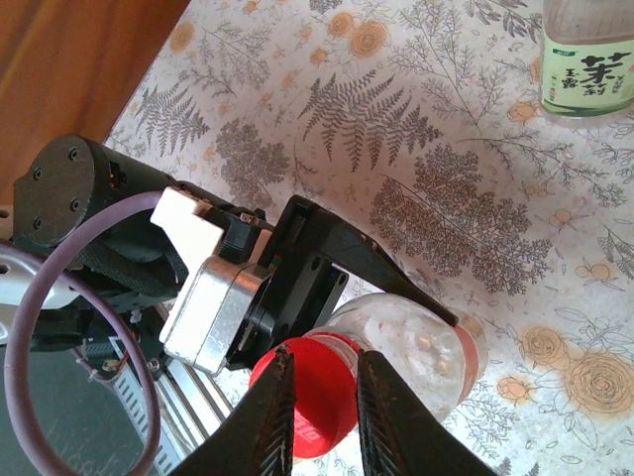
**Question:** How deep is the shorter bottle at (439, 357) relative to the fingertips, in the gripper's pointing direction?
Options: 6.8 inches | 3.2 inches | 2.2 inches | 4.6 inches
**Answer:** 2.2 inches

**Question:** Find the gripper displacement, left-right and up-down in the camera view, that aligns it with the tall bottle at (588, 34).
Options: left by 5.2 inches, up by 3.1 inches | right by 5.2 inches, up by 3.1 inches | left by 5.2 inches, down by 3.1 inches | right by 5.2 inches, down by 3.1 inches
**Answer:** right by 5.2 inches, up by 3.1 inches

**Question:** teleop check: sideways distance from claw to the shorter bottle at (439, 357)?
Options: left by 2.0 inches | right by 2.0 inches
**Answer:** right by 2.0 inches

